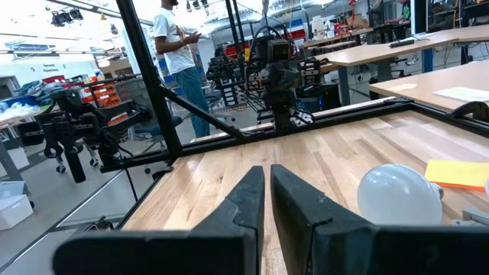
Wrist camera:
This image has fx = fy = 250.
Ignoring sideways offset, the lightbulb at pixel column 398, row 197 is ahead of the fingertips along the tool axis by 13.4cm.
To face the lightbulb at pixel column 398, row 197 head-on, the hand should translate 15.8cm to the right and 10.1cm down.
